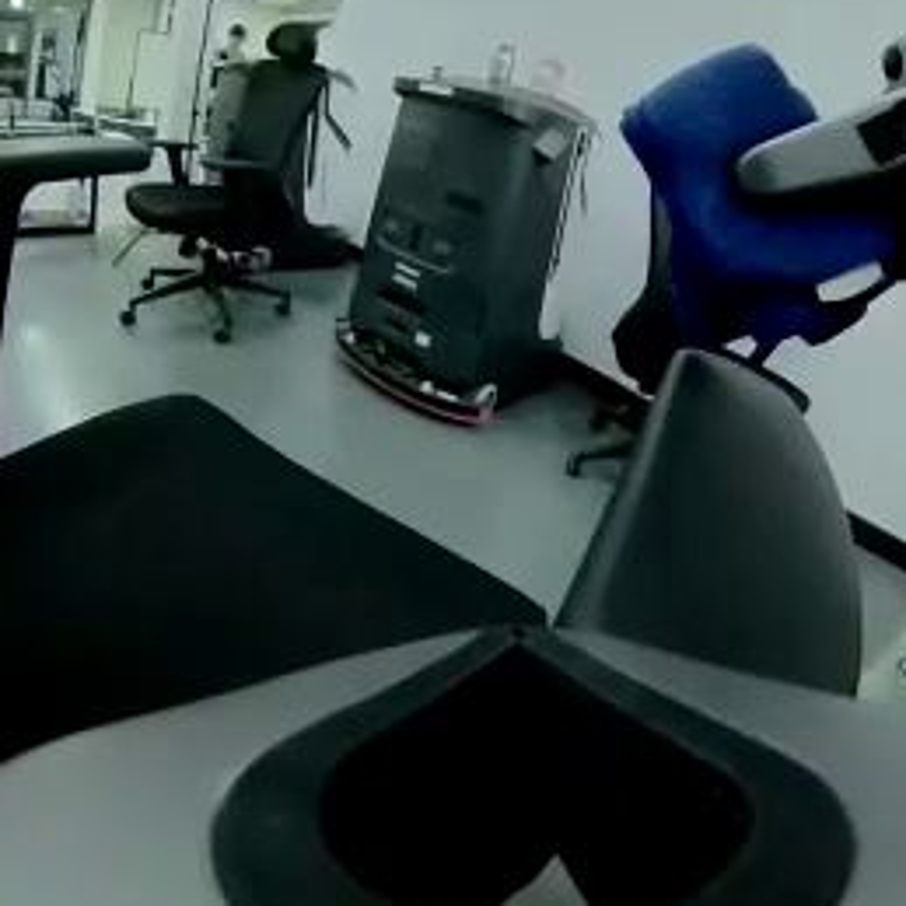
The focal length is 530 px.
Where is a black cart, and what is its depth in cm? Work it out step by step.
Position in the image: (453, 232)
Edge pixels: (426, 409), (499, 85)
Apparent span = √((499 − 426)² + (409 − 85)²) = 332 px
True span ≈ 99.9 cm
Distance = focal length × true span ÷ apparent span = 530 × 99.9 ÷ 332 = 159.5 cm
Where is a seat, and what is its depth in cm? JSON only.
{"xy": [120, 554], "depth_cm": 36.3}
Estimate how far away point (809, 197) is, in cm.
21.2
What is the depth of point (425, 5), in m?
2.432
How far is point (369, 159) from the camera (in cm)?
283.3
